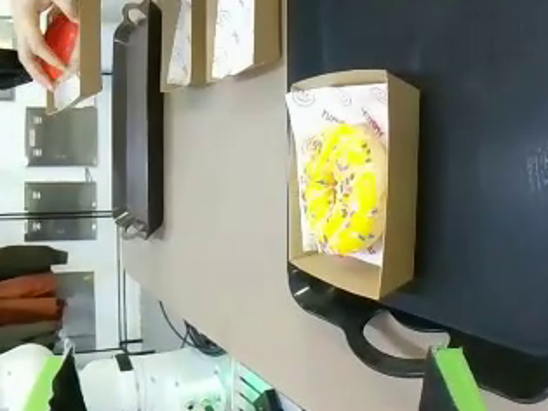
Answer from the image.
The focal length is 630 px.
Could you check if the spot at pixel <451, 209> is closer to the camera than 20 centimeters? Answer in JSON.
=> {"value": false}
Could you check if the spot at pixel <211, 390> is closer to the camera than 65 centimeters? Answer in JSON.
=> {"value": false}
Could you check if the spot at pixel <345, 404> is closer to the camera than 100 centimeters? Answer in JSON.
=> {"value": true}
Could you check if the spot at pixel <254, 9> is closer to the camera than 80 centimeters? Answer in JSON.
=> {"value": true}
